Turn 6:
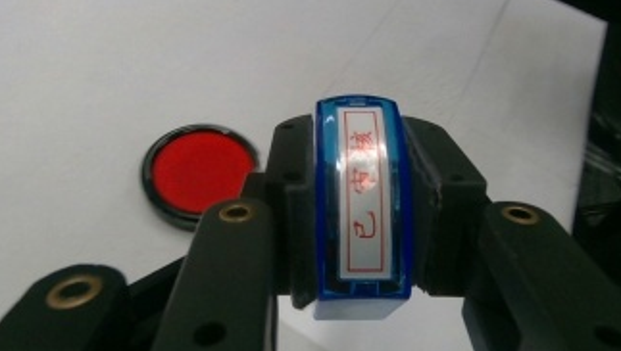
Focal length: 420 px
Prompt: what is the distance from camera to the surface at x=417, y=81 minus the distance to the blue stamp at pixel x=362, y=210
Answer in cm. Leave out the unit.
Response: 24.2

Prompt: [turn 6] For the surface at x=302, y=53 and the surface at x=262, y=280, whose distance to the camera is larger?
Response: surface at x=302, y=53

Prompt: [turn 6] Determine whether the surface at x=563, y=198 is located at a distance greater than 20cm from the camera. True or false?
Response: True.

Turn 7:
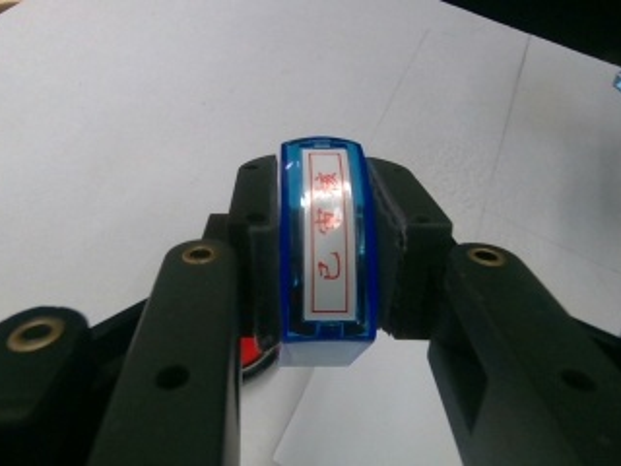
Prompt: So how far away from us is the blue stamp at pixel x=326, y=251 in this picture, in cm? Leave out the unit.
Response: 9.6

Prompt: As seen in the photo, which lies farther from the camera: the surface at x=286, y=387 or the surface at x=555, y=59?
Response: surface at x=555, y=59

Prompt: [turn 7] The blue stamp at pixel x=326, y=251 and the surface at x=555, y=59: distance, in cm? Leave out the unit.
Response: 42.7

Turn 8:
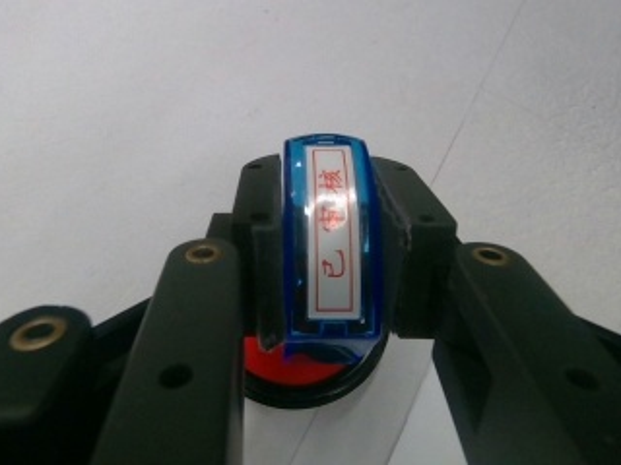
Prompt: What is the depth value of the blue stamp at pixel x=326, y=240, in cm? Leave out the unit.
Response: 9.4

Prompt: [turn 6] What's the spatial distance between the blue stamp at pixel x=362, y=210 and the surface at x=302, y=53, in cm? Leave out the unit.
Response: 25.8

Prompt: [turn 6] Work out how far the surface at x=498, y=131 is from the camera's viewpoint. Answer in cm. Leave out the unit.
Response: 32.4

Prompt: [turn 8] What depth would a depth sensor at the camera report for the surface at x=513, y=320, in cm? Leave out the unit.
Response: 6.4

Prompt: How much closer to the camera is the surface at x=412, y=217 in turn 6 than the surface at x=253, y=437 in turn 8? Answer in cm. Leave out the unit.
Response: 3.8

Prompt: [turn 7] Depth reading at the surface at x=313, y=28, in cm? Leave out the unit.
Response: 37.1

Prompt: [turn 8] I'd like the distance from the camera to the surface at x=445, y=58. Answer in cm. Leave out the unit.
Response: 22.7

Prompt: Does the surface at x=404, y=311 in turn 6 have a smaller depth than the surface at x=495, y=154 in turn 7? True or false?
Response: True.

